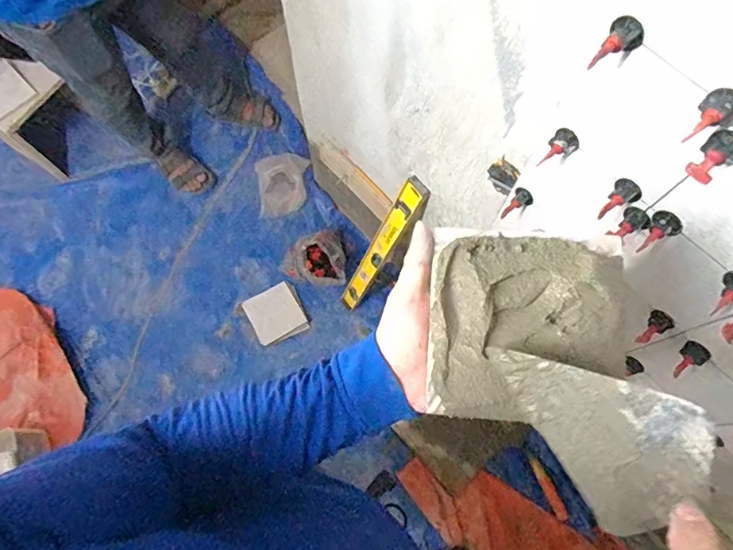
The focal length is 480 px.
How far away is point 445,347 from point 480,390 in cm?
4.0

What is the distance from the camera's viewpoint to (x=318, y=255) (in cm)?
148.5

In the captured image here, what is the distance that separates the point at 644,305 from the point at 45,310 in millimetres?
1586

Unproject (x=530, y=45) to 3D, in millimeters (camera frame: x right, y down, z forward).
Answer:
(190, -267, 563)

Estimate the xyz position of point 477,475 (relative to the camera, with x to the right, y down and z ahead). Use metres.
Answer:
(0.317, 0.571, 1.381)

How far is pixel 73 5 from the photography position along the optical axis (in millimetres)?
1004

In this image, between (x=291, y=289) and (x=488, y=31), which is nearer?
(x=488, y=31)

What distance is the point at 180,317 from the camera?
1547mm

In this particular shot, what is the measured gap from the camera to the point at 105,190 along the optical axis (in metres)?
1.626

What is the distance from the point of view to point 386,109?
95.8 cm

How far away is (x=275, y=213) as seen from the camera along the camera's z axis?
5.306 feet

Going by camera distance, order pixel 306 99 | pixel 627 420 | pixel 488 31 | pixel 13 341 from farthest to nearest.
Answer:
pixel 13 341
pixel 306 99
pixel 488 31
pixel 627 420

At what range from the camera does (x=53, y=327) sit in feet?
4.766

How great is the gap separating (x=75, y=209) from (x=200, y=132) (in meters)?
0.483

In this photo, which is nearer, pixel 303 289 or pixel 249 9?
pixel 303 289

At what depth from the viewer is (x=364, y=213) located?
1359mm

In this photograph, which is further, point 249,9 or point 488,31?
point 249,9

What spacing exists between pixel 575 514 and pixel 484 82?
1189 mm

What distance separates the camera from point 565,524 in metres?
1.314

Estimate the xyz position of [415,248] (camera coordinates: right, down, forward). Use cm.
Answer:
(4.0, -2.2, 39.3)

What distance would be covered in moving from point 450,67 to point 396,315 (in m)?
0.469

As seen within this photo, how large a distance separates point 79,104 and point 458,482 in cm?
157.2

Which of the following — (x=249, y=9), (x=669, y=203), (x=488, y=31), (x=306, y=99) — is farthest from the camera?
(x=249, y=9)
